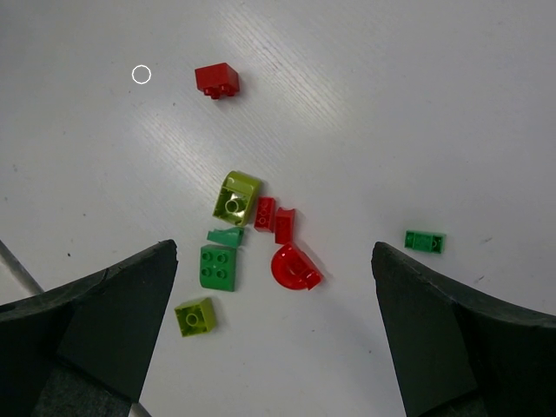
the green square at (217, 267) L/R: left
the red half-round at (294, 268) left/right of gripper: right
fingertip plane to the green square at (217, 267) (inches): 3.5
